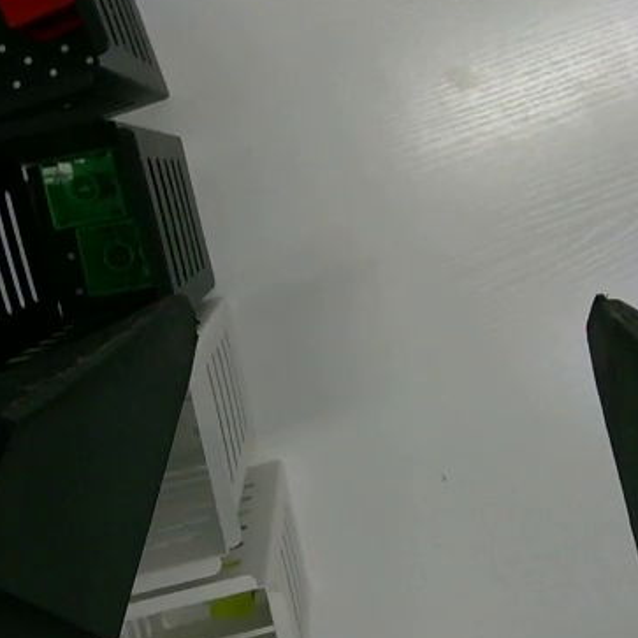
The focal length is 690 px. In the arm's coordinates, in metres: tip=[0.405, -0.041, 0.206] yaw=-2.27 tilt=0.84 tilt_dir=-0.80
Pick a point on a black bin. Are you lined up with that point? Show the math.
Black bin: pixel (23, 243)
Spot straight below the gripper: (363, 251)
Error right in the picture ≈ -0.150 m
Error up in the picture ≈ 0.008 m
Picture right, in the arm's axes = (cos(yaw), sin(yaw)) = (cos(-2.27), sin(-2.27)) = (-0.644, -0.765)
Picture up, in the arm's axes = (-sin(yaw), cos(yaw)) = (0.765, -0.644)
Move = error right × picture right + error up × picture up = -0.150 × (-0.644, -0.765) + 0.008 × (0.765, -0.644) = (0.103, 0.110) m
Goal = tip + move = (0.405, -0.041) + (0.103, 0.110) = (0.508, 0.069) m
Length of the move = √(0.103² + 0.110²) = 0.151 m
Lined up (within 0.02 m)? 0.151 ≥ 0.02, so no
